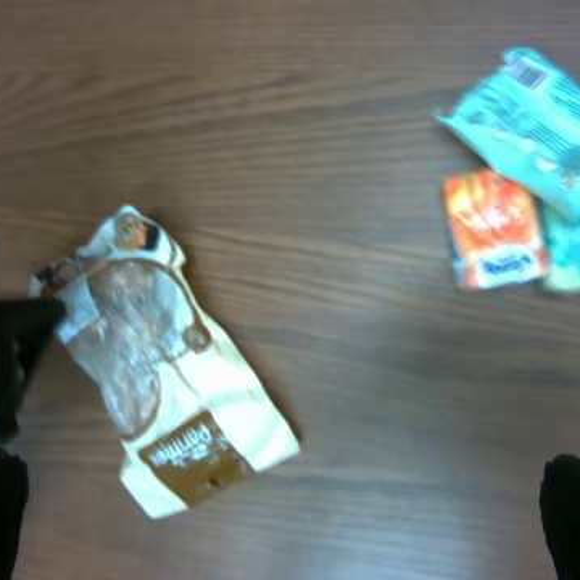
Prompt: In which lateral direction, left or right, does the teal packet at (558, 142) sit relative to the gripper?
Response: Right, I think.

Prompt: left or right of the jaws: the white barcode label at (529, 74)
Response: Easy: right.

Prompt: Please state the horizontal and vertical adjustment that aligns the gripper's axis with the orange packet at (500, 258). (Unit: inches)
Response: Move the gripper 5.1 inches right and 1.9 inches down.

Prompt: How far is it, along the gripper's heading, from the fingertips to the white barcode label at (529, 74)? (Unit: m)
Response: I'd say 0.279 metres.

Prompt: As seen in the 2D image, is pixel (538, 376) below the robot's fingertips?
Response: No.

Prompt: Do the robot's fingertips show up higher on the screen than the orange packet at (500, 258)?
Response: No.

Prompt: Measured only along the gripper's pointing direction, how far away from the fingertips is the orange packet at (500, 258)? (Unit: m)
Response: Looks like 0.236 metres.

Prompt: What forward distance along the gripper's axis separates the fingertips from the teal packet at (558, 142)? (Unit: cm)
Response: Still 24.1 centimetres.

